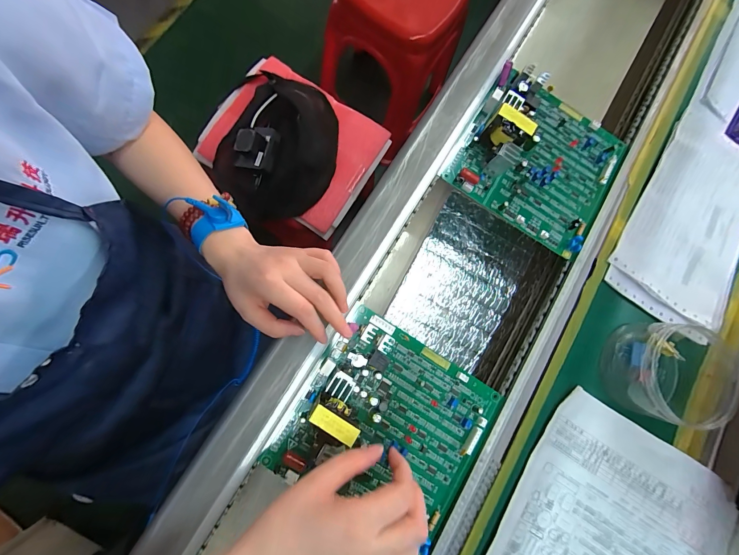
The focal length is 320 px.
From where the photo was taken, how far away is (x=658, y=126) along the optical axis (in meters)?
0.391

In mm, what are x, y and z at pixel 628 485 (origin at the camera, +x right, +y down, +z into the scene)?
(257, 206, 313)

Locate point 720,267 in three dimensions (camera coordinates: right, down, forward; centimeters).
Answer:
(42.1, -1.3, 37.8)

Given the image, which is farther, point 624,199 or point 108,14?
point 624,199

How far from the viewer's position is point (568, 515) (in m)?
0.310

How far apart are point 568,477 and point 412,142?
1.264 ft

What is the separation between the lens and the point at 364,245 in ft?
1.069

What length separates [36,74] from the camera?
19.8cm

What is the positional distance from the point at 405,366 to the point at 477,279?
7.58 inches

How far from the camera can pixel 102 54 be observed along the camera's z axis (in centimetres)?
24.5

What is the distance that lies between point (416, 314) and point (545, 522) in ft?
0.822

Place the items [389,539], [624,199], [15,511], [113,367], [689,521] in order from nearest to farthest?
1. [389,539]
2. [113,367]
3. [689,521]
4. [624,199]
5. [15,511]

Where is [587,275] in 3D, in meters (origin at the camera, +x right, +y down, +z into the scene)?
(0.245, -0.003, 0.355)

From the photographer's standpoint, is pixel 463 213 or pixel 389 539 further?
pixel 463 213

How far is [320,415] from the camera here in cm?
26.7

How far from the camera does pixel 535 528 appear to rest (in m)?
0.305

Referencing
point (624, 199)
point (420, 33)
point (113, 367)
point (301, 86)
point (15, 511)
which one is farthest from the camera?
point (15, 511)

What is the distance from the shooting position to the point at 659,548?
0.973 ft

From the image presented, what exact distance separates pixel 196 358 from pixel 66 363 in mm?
180

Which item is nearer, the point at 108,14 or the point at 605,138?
the point at 108,14

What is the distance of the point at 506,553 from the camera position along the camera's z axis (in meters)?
0.298

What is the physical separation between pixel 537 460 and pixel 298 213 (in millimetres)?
524
